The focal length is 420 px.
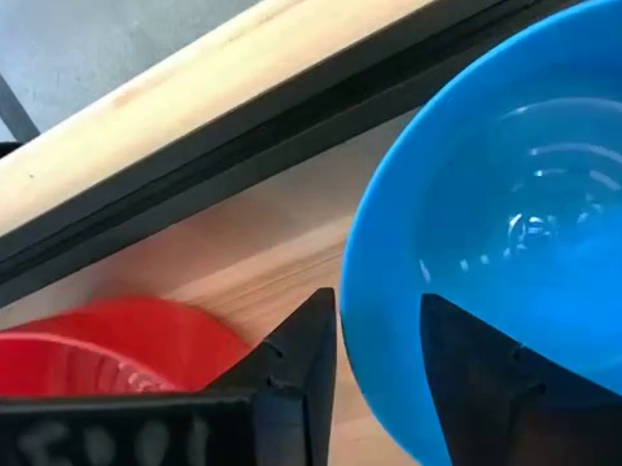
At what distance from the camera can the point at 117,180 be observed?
131 mm

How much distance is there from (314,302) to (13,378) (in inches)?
4.98

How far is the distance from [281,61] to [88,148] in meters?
0.065

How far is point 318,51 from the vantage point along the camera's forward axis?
10.7 centimetres

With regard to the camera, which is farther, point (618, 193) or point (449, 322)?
point (618, 193)

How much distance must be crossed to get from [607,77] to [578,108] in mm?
10

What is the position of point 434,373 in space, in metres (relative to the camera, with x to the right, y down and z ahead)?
(0.027, 0.031, 0.090)

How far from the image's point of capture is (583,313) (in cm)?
11.5

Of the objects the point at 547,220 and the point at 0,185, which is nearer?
the point at 547,220

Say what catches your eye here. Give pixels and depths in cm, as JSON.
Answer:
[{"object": "red bowl", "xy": [70, 363], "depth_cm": 17.1}]

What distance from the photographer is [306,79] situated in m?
0.111

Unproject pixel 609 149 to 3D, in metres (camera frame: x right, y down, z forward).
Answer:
(0.078, -0.022, 0.103)

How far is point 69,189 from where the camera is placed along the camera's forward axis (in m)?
0.135

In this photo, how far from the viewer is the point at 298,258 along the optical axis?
0.467 feet

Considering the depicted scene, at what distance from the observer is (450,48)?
10.4 centimetres

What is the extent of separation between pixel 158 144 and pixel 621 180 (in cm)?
12.9

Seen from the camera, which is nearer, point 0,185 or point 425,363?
point 425,363

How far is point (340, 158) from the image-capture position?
12.9cm
